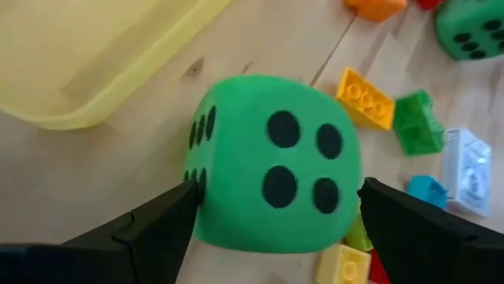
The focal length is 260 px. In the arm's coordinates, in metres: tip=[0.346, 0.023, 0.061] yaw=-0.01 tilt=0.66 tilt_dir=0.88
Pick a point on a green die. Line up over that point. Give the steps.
Green die: at (271, 165)
Where the gripper would land: (277, 188)
Offset right in the image ≈ -0.006 m
Offset up in the image ≈ 0.009 m
Image right, in the arm's axes = (cos(yaw), sin(yaw)) = (cos(-0.01), sin(-0.01)) = (1.000, -0.010)
Image up, in the arm's axes = (-sin(yaw), cos(yaw)) = (0.010, 1.000)
Move = offset right × image right + offset up × image up = -0.006 × (1.000, -0.010) + 0.009 × (0.010, 1.000) = (-0.006, 0.009) m
Target = tip + move = (0.346, 0.023) + (-0.006, 0.009) = (0.340, 0.032) m
Length of the move = √((-0.006)² + 0.009²) = 0.011 m
Lined up before moving (within 0.02 m)? 0.011 < 0.02, so yes
